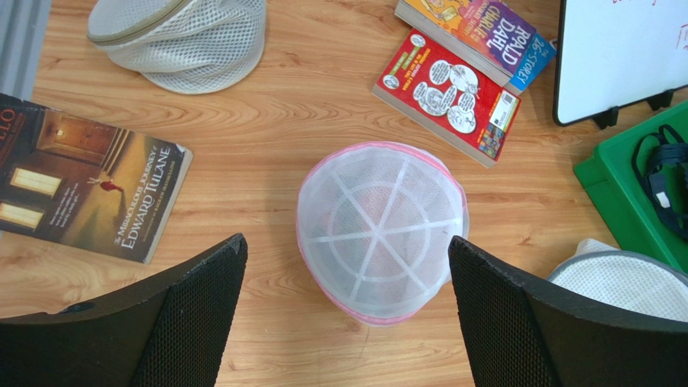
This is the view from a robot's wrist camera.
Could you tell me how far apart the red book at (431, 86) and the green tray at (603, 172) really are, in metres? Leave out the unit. 0.263
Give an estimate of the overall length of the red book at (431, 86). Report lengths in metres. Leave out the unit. 0.194
